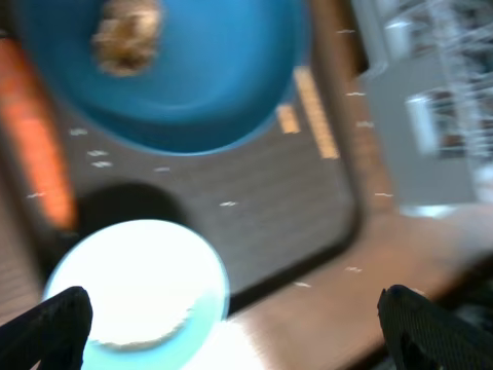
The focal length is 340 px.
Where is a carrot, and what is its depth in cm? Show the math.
Location: (3, 70)
Opposite edges: (12, 142), (52, 122)
Size in pixels = sqrt((52 - 12)**2 + (142 - 122)**2) = 45 px
True size ~ 2.9 cm
Distance = focal length * true size / size in pixels = 340 * 2.9 / 45 = 21.9 cm
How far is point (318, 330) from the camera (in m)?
0.345
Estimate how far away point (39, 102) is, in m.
0.232
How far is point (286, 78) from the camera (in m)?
0.272
